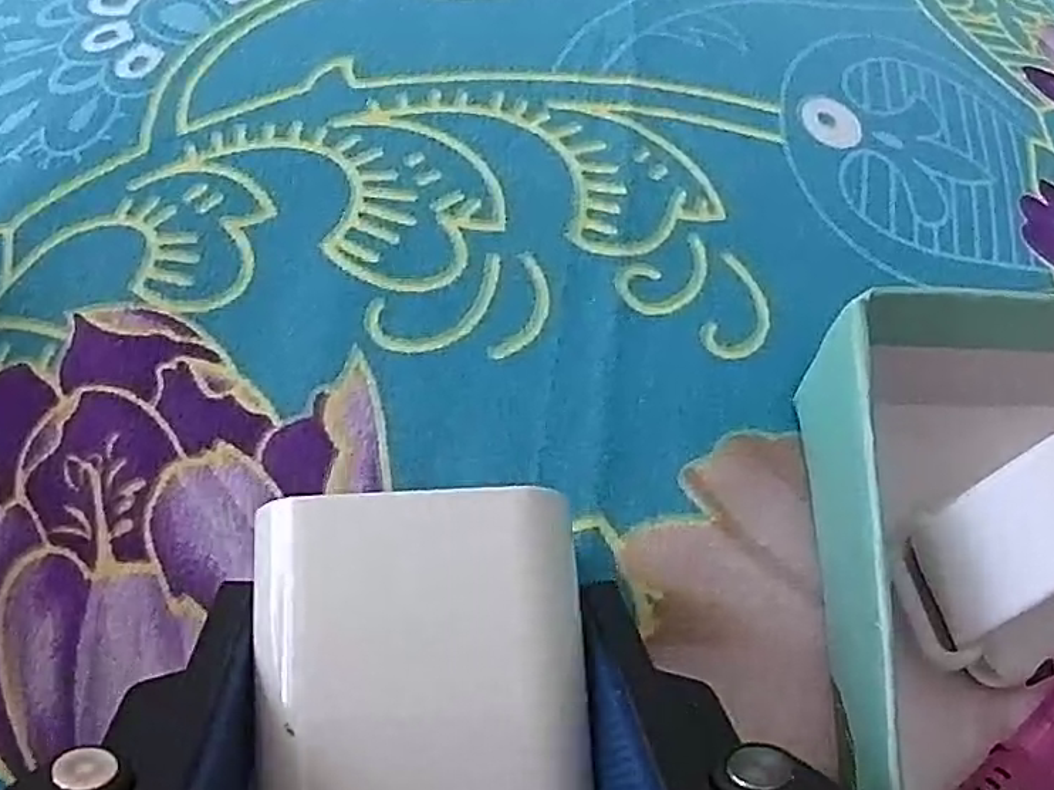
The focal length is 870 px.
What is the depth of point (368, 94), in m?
0.176
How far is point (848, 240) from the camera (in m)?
0.158
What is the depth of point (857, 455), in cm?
10.8
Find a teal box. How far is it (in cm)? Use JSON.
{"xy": [841, 431], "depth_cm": 11.7}
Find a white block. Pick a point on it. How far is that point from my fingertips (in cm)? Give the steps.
Where the fingertips would meet: pixel (416, 623), depth ≈ 12.9 cm
White block: pixel (415, 658), depth ≈ 9.8 cm
Ahead = object depth − fingertip depth = 9.8 − 12.9 = -3.1 cm
Right of the fingertips ≈ 0.0 cm
Down from the fingertips ≈ -0.4 cm
Total distance = √(ahead² + right² + down²) = √((-3.1)² + 0.0² + (-0.4)²) = 3.1 cm
